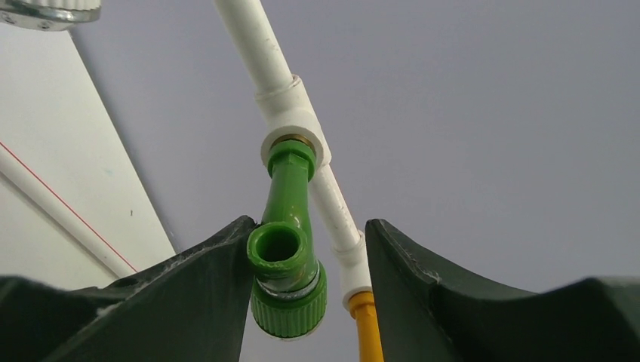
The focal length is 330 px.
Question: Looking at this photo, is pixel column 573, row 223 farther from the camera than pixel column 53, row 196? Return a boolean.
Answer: True

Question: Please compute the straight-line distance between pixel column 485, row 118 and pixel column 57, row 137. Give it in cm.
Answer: 72.1 cm

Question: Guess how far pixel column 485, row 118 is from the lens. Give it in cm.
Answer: 59.8 cm

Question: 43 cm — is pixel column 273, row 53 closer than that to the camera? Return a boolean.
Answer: True

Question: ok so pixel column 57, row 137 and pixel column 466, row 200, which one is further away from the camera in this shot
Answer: Pixel column 466, row 200

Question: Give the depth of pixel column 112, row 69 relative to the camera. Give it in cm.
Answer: 63.1 cm

